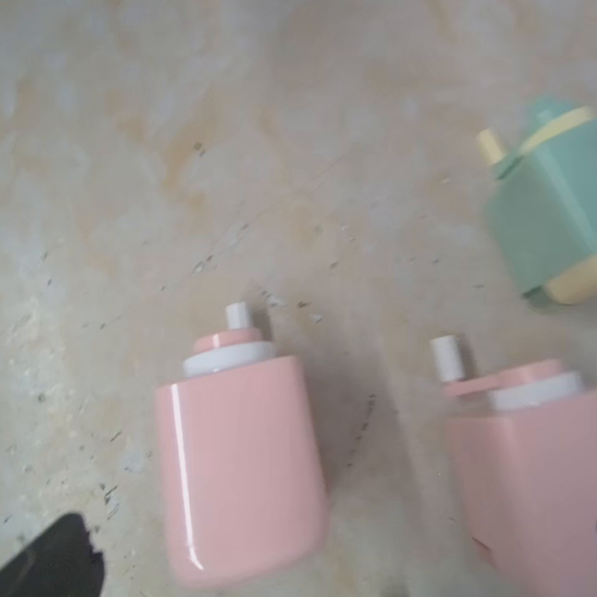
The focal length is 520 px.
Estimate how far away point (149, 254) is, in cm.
26.1
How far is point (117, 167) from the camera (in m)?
0.271
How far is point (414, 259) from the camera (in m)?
0.272
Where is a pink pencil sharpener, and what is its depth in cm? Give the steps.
Position in the image: (236, 440)
Edge pixels: (160, 456), (314, 431)
Span in the image = √((314 − 160)² + (456 − 431)²) = 156 px
Actual span ≈ 5.2 cm
Distance = focal length × actual span ÷ span in the image = 520 × 5.2 ÷ 156 = 17.3 cm
